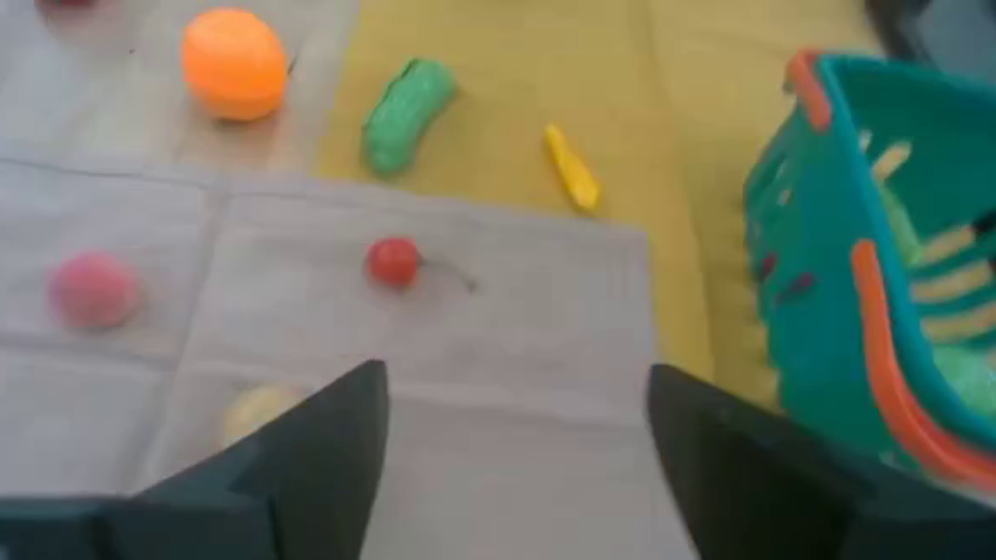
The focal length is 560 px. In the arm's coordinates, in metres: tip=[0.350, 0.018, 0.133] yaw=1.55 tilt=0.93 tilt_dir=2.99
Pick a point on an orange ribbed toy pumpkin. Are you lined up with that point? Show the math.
Orange ribbed toy pumpkin: pixel (234, 51)
Spot straight below the gripper: (434, 525)
Offset right in the picture ~ -0.115 m
Offset up in the picture ~ 0.210 m
Picture right, in the arm's axes = (cos(yaw), sin(yaw)) = (cos(1.55), sin(1.55)) = (0.021, 1.000)
Picture up, in the arm's axes = (-sin(yaw), cos(yaw)) = (-1.000, 0.021)
Move = offset right * picture right + offset up * picture up = -0.115 * (0.021, 1.000) + 0.210 * (-1.000, 0.021) = (-0.212, -0.111) m
Target = tip + move = (0.350, 0.018) + (-0.212, -0.111) = (0.138, -0.093) m
Distance to move = sqrt((-0.212)**2 + (-0.111)**2) = 0.239 m
Lined up (within 0.02 m)? 0.239 >= 0.02, so no
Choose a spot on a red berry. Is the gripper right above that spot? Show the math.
Red berry: pixel (392, 254)
Spot straight below the gripper: (434, 525)
Offset right in the picture ~ -0.027 m
Offset up in the picture ~ 0.117 m
Picture right, in the arm's axes = (cos(yaw), sin(yaw)) = (cos(1.55), sin(1.55)) = (0.021, 1.000)
Picture up, in the arm's axes = (-sin(yaw), cos(yaw)) = (-1.000, 0.021)
Move = offset right * picture right + offset up * picture up = -0.027 * (0.021, 1.000) + 0.117 * (-1.000, 0.021) = (-0.118, -0.025) m
Target = tip + move = (0.350, 0.018) + (-0.118, -0.025) = (0.232, -0.007) m
Distance to move = sqrt((-0.118)**2 + (-0.025)**2) = 0.121 m
Lined up (within 0.02 m)? 0.121 >= 0.02, so no
